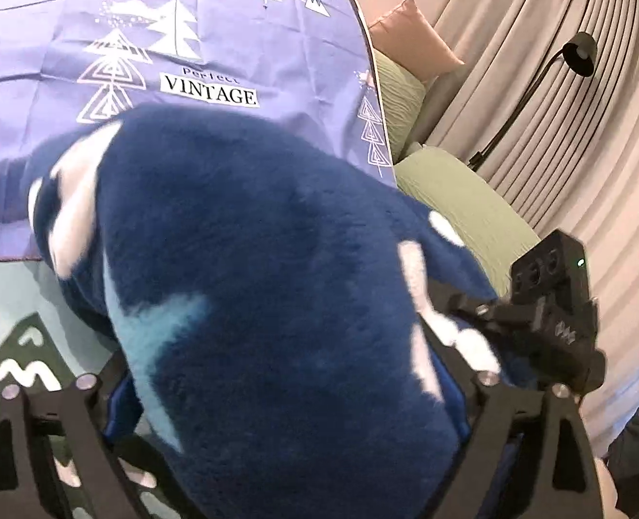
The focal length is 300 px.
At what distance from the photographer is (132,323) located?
6.9 centimetres

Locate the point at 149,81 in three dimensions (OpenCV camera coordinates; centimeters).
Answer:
(-21.9, -23.5, 29.3)

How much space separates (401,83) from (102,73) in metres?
0.90

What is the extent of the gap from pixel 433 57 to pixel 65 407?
4.005ft

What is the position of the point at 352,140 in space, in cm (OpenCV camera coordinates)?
(7.8, -26.3, 62.6)

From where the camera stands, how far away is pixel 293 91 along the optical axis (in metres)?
0.51

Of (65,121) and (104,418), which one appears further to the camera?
(65,121)

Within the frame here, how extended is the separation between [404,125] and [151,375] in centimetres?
109.4

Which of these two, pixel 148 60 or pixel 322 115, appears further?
pixel 322 115

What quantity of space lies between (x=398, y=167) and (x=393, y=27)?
49.6 centimetres

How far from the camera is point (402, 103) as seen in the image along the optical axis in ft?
2.94

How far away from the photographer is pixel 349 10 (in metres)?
0.68

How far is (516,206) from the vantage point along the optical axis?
882 mm

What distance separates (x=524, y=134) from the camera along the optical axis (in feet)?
2.69

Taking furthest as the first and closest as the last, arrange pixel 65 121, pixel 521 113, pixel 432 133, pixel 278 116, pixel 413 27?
pixel 432 133, pixel 521 113, pixel 413 27, pixel 278 116, pixel 65 121

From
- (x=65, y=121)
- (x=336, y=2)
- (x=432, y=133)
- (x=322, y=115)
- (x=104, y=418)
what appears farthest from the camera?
(x=432, y=133)

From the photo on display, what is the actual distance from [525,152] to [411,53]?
53.7 cm

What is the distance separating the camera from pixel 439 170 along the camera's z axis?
0.91 meters

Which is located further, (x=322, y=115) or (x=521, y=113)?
(x=521, y=113)

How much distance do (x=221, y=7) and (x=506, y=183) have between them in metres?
1.03

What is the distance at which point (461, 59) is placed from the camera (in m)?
0.94

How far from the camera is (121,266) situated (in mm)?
71

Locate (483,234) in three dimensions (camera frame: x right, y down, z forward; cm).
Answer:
(48.3, -6.5, 77.4)
